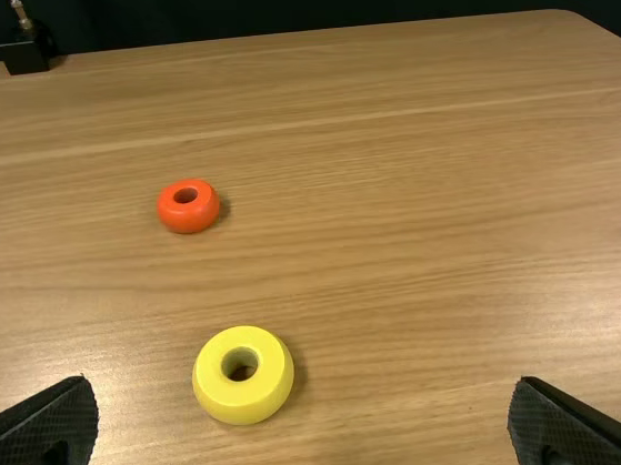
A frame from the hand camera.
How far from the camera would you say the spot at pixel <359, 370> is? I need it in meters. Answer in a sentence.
The spot at pixel <359, 370> lies at roughly 0.223 meters from the camera.
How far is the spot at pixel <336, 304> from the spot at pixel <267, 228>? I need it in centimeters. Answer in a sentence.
Measured in 3D, the distance from the spot at pixel <336, 304> to the spot at pixel <267, 228> is 8.1 centimeters.
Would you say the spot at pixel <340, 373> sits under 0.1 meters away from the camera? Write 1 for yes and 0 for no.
0
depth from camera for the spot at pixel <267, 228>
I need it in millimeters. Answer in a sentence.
In camera coordinates, the spot at pixel <267, 228> has a depth of 303 millimeters.
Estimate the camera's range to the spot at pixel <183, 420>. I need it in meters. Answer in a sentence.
In camera coordinates, the spot at pixel <183, 420> has a depth of 0.206 meters.
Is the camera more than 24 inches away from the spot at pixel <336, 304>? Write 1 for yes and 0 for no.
0
